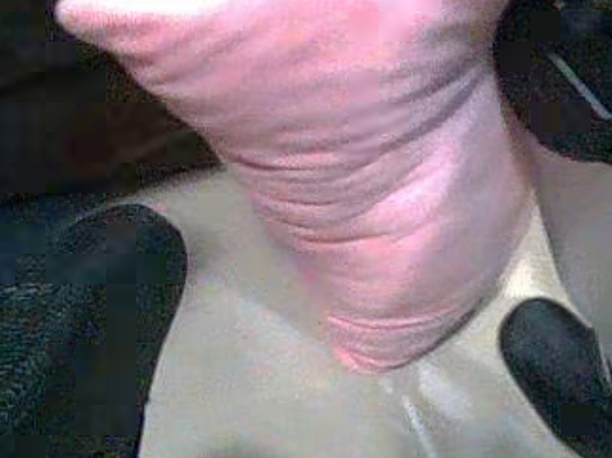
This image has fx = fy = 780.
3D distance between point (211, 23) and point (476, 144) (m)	0.150
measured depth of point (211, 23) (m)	0.289
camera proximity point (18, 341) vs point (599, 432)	point (18, 341)
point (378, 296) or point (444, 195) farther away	point (378, 296)
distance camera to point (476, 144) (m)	0.373
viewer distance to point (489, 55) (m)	0.346
